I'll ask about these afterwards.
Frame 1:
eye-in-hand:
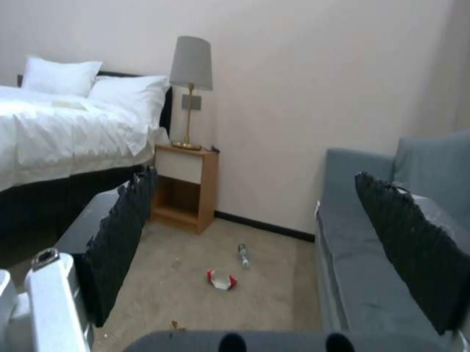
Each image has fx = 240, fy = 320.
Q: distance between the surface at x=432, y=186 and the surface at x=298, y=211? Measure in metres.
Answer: 0.89 m
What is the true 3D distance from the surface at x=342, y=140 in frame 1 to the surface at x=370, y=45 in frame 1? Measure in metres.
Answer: 0.52 m
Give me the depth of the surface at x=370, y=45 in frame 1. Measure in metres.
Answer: 1.67 m
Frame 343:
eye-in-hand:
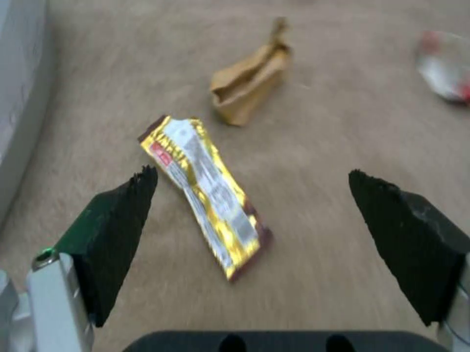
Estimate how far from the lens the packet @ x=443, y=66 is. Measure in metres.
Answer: 0.53 m
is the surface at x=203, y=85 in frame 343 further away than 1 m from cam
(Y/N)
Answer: N
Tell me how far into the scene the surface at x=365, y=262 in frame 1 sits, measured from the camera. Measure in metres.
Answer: 0.81 m
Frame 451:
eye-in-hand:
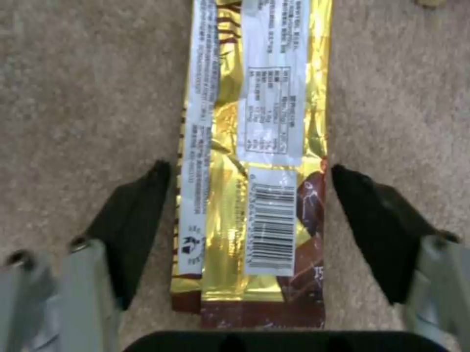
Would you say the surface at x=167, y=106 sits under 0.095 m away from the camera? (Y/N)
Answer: N
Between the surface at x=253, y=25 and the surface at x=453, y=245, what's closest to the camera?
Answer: The surface at x=453, y=245
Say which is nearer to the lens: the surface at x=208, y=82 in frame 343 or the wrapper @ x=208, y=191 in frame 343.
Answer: The wrapper @ x=208, y=191 in frame 343
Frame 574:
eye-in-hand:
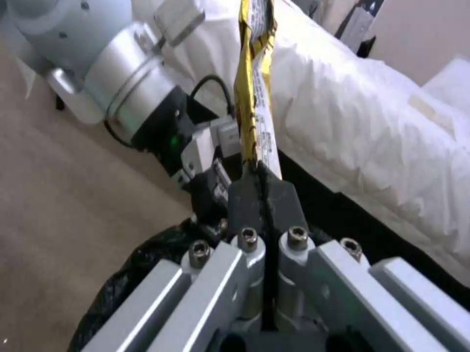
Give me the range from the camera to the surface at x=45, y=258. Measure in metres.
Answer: 0.58 m
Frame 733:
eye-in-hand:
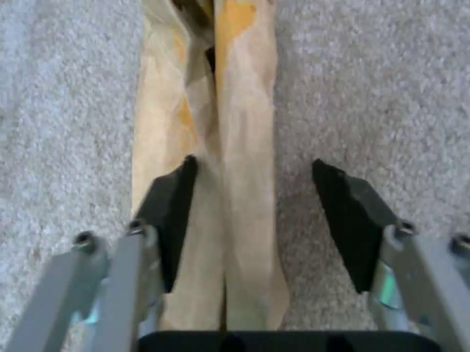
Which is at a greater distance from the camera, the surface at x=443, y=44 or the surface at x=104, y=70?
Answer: The surface at x=104, y=70
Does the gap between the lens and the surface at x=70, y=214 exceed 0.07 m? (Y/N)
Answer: Y
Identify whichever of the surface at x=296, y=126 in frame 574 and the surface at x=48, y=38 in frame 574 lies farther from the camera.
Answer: The surface at x=296, y=126 in frame 574
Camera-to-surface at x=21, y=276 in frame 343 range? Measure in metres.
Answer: 0.29 m
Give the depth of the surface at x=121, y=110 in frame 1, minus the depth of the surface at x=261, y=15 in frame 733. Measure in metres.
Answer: 1.43 m
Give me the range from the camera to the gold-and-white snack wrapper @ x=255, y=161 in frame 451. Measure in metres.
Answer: 0.12 m
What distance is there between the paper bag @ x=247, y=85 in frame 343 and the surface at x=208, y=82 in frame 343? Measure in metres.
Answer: 0.08 m
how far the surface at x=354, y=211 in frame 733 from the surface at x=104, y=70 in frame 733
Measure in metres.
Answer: 0.16 m
